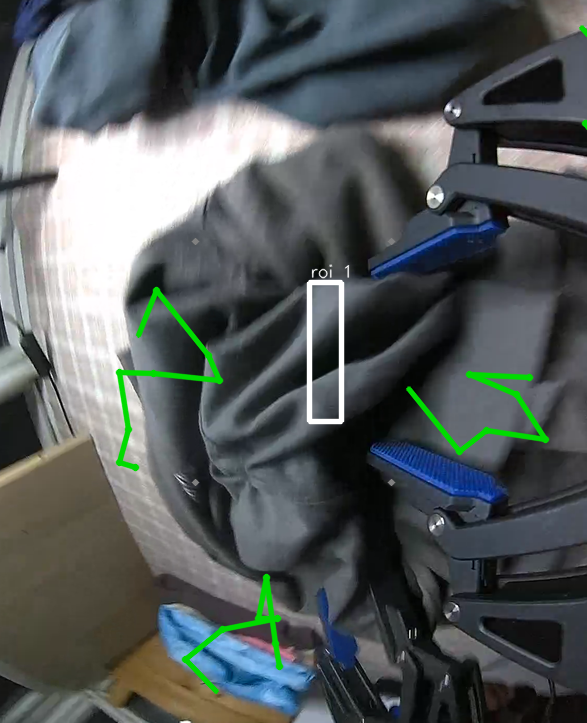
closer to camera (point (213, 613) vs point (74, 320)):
point (74, 320)
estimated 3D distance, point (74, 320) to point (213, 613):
43.6 centimeters
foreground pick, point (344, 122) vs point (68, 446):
point (344, 122)
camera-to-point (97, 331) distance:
23.4 centimeters
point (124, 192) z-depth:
17.1 centimeters
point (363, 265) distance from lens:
10.5 centimeters
